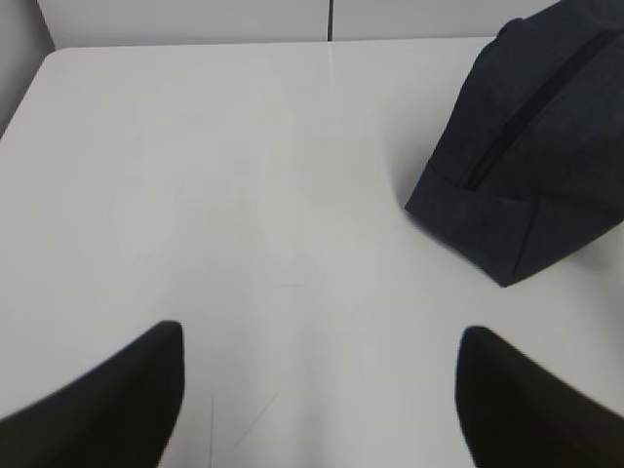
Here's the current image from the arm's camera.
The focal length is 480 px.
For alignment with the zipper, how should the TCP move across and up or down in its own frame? Centering the claw on the zipper means moving it 11.9cm right and 0.3cm up.
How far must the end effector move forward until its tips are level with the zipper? The axial distance from the jaws to the zipper is 22.1cm.
